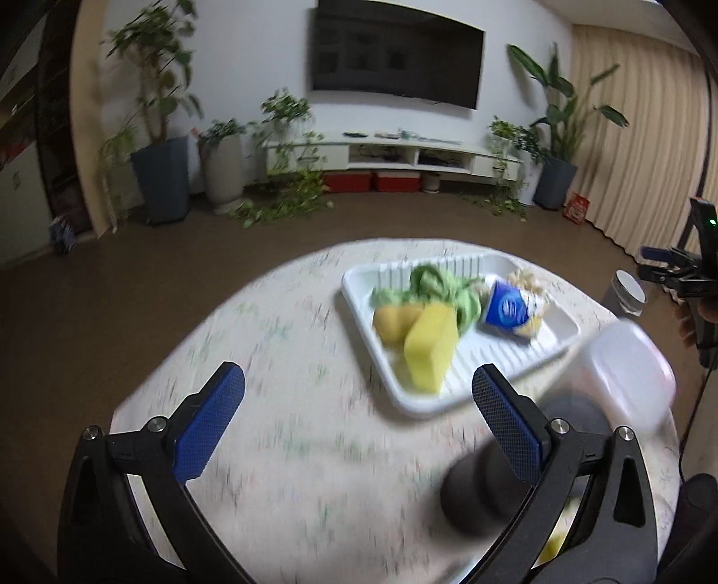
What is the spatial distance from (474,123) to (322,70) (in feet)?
4.257

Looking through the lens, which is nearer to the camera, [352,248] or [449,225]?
[352,248]

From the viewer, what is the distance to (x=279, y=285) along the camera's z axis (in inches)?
13.65

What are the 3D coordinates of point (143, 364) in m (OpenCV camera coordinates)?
(-0.740, 0.266, 0.724)

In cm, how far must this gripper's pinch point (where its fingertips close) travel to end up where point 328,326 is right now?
17.0

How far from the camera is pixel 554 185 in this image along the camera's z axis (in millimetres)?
1922

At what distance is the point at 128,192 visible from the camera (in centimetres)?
144.8

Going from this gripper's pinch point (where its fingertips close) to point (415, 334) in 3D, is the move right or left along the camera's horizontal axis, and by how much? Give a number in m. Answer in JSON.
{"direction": "right", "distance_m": 0.049}

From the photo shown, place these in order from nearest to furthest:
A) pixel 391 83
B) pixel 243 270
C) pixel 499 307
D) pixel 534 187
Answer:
1. pixel 499 307
2. pixel 243 270
3. pixel 391 83
4. pixel 534 187

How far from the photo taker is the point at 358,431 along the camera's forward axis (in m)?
0.206

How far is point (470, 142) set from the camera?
1.978 meters

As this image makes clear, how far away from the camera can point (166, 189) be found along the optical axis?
1.316m

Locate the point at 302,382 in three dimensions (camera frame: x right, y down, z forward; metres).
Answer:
(-0.050, 0.087, 0.239)

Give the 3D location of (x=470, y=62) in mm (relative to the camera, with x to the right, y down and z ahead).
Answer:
(894, -1759, 1498)

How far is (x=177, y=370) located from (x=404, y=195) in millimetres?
1915

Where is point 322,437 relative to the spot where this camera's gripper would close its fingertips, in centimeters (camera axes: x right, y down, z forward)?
(-2.8, 8.7, 6.9)

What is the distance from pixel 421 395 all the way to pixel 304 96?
1.933m

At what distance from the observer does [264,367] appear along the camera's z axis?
24.9 centimetres

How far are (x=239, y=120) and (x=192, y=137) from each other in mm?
357

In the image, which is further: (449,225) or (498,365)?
(449,225)

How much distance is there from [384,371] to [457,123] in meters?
2.296

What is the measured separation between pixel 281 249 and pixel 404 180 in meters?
1.117

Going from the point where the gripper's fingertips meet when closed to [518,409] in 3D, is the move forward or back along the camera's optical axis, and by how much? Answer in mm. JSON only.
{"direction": "back", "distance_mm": 58}

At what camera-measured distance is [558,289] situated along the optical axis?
380 millimetres

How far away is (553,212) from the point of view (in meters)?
2.161

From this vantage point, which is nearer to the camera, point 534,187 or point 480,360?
point 480,360

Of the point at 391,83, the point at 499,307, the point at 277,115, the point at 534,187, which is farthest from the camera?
the point at 534,187
